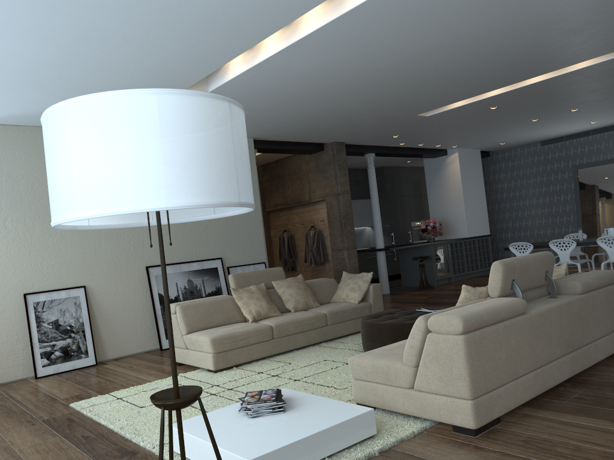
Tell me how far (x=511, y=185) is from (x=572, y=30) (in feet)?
27.6

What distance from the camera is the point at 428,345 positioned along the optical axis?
323 centimetres

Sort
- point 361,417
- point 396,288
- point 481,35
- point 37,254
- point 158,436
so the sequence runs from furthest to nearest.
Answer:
point 396,288 > point 37,254 > point 481,35 > point 158,436 > point 361,417

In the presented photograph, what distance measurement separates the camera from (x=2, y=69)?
459 centimetres

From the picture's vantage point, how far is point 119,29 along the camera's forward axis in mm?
4070

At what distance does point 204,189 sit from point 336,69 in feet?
14.0

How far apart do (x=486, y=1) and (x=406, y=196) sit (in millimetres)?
10217

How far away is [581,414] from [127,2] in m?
3.97

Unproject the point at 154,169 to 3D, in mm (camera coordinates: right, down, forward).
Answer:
(-454, -181, 1583)

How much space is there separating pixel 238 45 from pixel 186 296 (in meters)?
3.94

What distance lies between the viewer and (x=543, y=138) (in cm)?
1208

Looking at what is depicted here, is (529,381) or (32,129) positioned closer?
(529,381)

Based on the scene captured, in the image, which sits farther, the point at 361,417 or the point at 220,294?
the point at 220,294

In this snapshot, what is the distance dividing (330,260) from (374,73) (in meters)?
4.84

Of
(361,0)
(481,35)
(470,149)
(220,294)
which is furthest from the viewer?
(470,149)

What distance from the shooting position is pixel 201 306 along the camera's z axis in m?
5.94

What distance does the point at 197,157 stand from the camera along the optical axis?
1.65 meters

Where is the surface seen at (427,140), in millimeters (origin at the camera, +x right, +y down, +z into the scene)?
(2412, -1799, 10670)

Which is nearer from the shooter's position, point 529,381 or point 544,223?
point 529,381

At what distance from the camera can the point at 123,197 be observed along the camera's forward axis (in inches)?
61.7

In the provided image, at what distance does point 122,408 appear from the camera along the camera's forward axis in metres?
4.40

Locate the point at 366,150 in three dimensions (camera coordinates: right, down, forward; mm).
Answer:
(1182, -1589, 10637)

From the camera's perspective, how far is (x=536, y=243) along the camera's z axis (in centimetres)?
999
